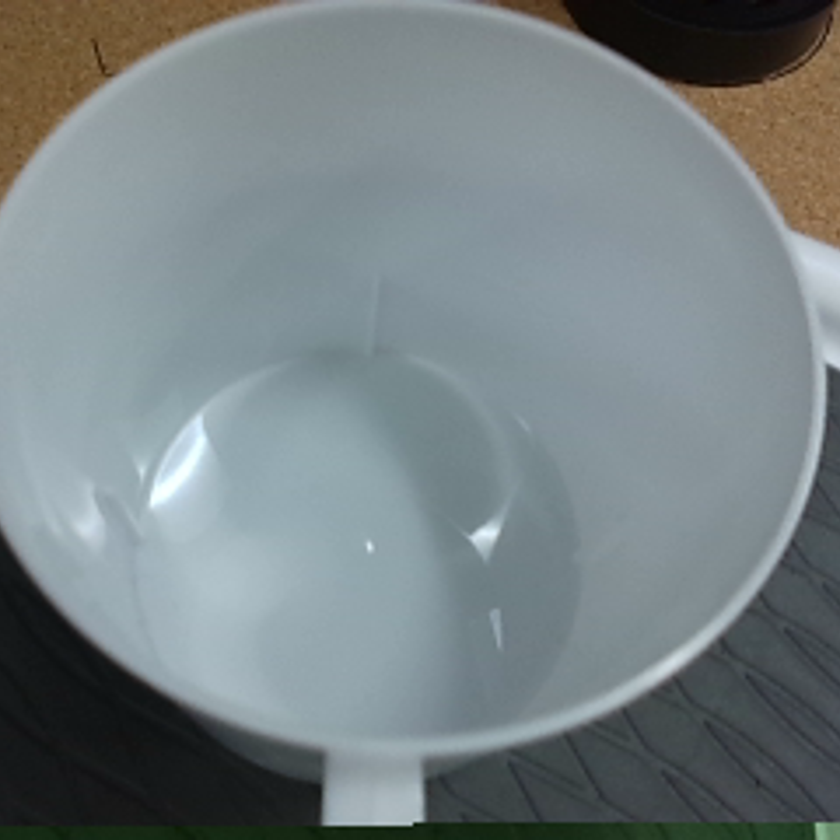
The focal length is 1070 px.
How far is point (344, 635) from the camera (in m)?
0.151
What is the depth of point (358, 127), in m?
0.119
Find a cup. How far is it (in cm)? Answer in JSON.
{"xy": [393, 365], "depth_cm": 16.5}
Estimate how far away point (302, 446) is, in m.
0.161
